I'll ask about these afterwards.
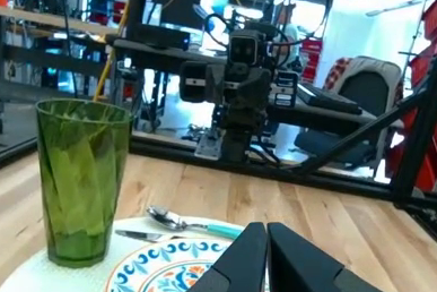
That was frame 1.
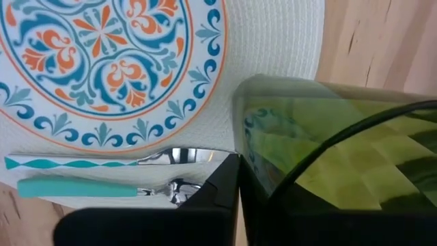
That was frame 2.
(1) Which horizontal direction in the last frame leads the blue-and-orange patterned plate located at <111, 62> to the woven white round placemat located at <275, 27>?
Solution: right
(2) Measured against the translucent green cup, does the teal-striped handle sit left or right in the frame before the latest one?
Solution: right
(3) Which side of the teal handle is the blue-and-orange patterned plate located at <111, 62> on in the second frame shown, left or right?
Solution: right
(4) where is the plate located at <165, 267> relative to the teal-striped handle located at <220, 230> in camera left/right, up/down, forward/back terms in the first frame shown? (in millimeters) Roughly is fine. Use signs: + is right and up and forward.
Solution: [-55, -25, -102]
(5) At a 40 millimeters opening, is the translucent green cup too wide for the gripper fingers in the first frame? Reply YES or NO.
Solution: YES
